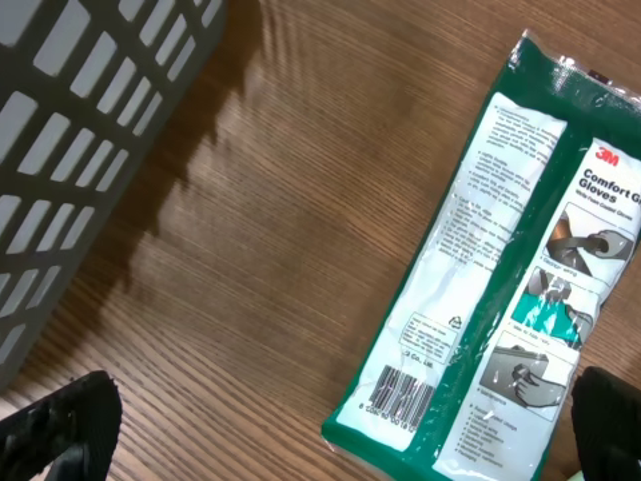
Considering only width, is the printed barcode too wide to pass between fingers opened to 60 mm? no
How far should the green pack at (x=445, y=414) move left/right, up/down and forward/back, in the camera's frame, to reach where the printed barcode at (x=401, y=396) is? 28 mm left, 12 mm up, 1 mm back
